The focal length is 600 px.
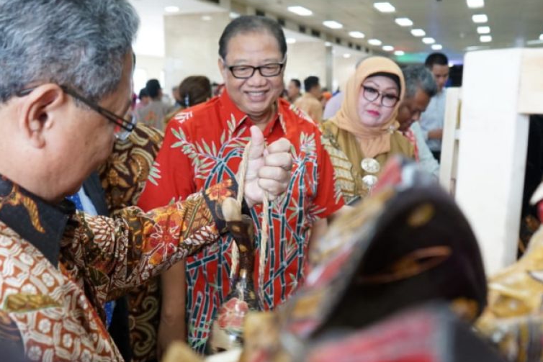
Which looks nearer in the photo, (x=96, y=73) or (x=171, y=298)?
(x=96, y=73)

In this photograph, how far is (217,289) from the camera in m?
2.15

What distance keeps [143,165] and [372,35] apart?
71.4ft

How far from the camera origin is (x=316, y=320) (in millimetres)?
414

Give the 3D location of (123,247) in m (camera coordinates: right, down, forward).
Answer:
(-0.32, 0.15, 1.30)

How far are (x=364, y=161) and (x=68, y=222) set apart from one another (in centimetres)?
200

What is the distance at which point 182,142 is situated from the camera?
2.16m

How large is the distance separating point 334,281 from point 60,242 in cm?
79

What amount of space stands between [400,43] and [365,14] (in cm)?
855

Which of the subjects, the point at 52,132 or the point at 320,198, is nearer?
the point at 52,132

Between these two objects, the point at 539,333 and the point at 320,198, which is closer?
the point at 539,333

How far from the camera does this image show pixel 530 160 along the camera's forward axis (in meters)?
1.49

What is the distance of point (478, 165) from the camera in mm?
852

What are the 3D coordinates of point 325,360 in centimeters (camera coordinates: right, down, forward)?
(3, 10, 34)

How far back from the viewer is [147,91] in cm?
847

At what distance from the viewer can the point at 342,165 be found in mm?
2819

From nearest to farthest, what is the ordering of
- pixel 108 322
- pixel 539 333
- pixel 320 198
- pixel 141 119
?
pixel 539 333 → pixel 108 322 → pixel 320 198 → pixel 141 119

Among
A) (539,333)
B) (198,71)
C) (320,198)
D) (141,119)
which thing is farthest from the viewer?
(198,71)

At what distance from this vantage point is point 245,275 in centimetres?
135

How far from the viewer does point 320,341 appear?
0.40 m

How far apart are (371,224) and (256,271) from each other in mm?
1735

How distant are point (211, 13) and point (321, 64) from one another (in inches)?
362

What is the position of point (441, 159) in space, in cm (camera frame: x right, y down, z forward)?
(78, -10, 273)
